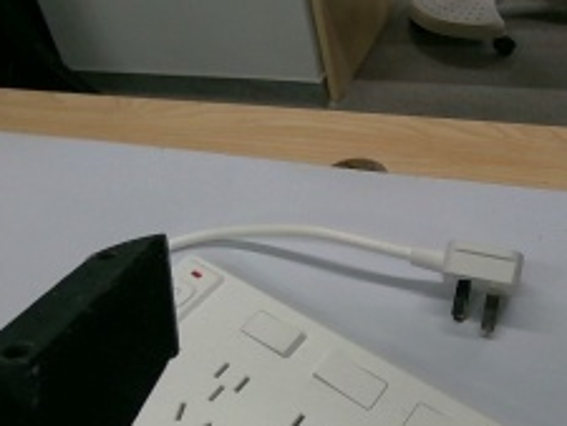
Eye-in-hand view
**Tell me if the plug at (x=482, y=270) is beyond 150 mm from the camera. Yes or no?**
Yes

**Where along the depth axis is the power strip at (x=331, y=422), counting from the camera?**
210 mm

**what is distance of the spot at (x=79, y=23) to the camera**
1742 mm

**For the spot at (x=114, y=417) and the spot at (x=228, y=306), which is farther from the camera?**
The spot at (x=228, y=306)

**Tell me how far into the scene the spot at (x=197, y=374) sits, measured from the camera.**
242 mm

